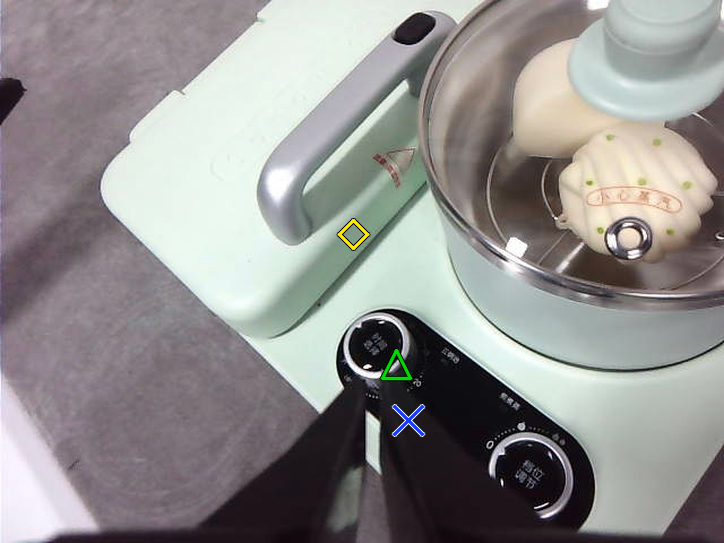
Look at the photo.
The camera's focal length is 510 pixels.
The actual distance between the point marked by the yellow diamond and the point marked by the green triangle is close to 75 millimeters.
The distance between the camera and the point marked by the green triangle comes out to 234 millimeters.
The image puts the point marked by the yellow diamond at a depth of 270 millimeters.
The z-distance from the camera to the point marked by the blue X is 96 millimeters.
